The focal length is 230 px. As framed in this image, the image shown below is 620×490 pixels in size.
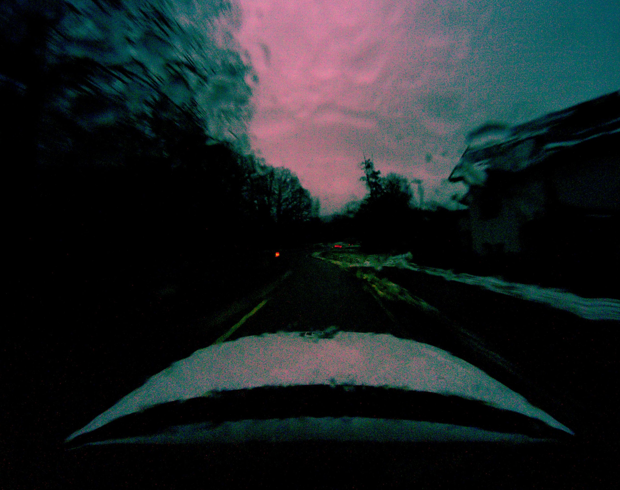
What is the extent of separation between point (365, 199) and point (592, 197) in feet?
79.6

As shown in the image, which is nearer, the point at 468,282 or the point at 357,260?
the point at 468,282

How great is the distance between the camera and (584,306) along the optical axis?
5016 mm

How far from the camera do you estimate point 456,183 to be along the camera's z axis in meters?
16.3

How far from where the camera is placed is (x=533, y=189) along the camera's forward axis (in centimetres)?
1263

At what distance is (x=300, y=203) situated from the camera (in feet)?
240

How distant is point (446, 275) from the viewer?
391 inches

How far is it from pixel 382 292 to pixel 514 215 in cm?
1140

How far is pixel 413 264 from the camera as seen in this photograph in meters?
15.8

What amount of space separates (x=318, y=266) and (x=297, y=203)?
57.8m

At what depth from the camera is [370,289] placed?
8.16 meters

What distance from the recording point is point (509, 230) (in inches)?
543

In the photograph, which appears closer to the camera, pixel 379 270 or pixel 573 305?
pixel 573 305

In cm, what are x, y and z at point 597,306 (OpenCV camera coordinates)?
(604, 132, 494)

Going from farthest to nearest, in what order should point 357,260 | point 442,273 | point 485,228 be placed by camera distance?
point 357,260 > point 485,228 > point 442,273

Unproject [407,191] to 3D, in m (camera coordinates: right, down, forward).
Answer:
(14.63, -8.15, 36.51)

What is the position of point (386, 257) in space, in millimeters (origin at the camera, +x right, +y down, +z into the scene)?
(7421, 1429, 23715)

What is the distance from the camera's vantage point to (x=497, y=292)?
259 inches

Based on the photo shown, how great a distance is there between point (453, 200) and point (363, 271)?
12817 millimetres

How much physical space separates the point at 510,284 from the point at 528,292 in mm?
1306

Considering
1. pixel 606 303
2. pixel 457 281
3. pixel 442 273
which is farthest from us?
pixel 442 273

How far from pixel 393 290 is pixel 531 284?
14.8ft
